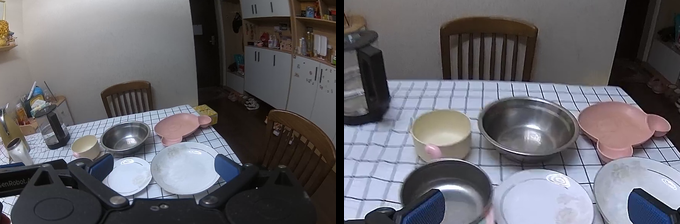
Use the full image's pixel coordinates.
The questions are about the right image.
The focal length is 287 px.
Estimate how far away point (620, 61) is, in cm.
318.7
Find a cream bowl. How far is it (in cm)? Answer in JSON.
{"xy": [441, 133], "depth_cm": 53.6}
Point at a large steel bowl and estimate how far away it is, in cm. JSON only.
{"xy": [528, 128], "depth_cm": 59.9}
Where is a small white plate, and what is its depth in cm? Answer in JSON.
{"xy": [543, 206], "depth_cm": 43.1}
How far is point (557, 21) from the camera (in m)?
1.329
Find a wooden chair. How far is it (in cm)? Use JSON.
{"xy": [488, 47], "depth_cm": 134.0}
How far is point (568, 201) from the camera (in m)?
0.444
